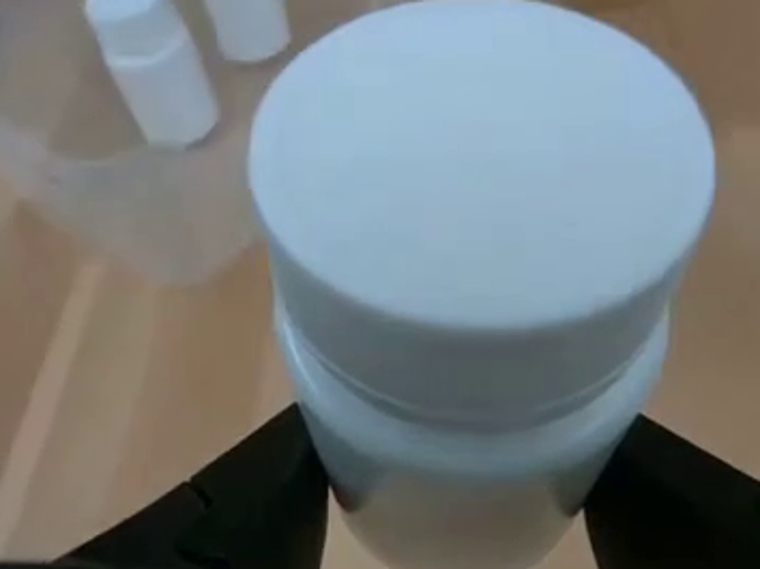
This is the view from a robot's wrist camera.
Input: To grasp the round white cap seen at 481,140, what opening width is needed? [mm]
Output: It's about 37 mm across.
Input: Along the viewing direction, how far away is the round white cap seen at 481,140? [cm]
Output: Estimated at 5.7 cm.
